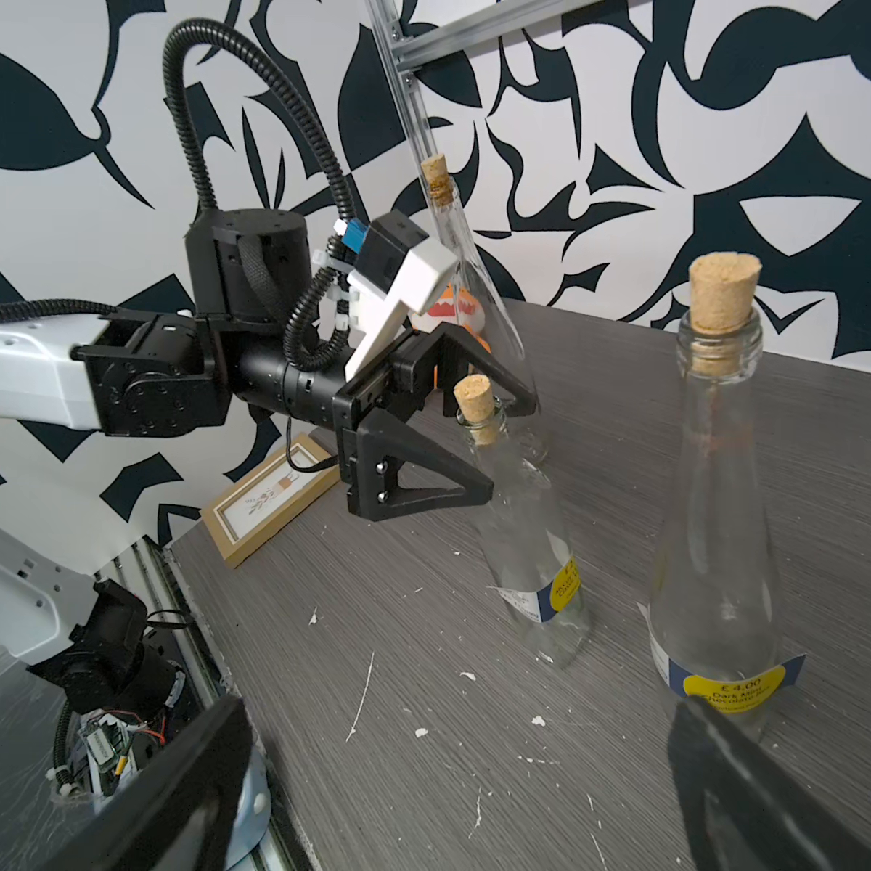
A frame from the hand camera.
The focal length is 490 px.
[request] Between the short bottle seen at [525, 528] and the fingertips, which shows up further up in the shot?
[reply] The short bottle seen at [525, 528] is further up in the shot.
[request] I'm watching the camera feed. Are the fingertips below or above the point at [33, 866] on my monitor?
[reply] In the photo, the fingertips are above the point at [33, 866].
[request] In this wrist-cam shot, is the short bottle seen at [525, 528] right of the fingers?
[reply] Yes.
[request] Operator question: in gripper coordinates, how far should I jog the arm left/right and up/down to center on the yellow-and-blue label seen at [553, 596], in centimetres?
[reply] Move 6.2 centimetres to the right and 17.5 centimetres down.
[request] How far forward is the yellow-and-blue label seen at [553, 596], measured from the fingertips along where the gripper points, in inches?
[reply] 8.5 inches more.
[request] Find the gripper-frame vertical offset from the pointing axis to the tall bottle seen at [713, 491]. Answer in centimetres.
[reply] The up/down offset of the tall bottle seen at [713, 491] from the tool axis, in the gripper frame, is 2.4 centimetres down.
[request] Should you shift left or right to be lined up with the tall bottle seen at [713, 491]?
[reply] Right, that's it.
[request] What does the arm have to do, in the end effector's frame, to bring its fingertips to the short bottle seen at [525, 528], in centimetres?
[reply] The hand-frame displacement from the fingertips to the short bottle seen at [525, 528] is 3.6 centimetres to the right, 10.9 centimetres down and 20.7 centimetres forward.
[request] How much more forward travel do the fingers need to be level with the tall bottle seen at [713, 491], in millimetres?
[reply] 116 millimetres or so.
